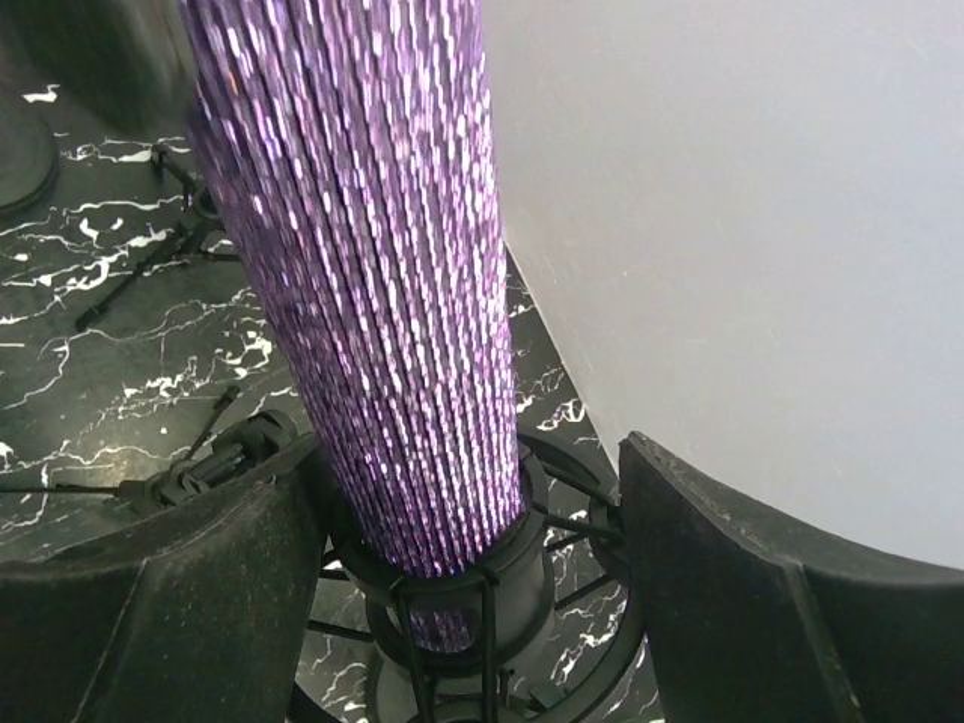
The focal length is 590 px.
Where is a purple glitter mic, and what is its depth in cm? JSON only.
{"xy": [342, 131], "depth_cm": 7.1}
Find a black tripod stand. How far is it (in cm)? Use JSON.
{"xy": [199, 222], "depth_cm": 48.1}
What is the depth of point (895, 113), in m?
0.41
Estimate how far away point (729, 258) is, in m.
0.53
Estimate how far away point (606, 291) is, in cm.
63.2
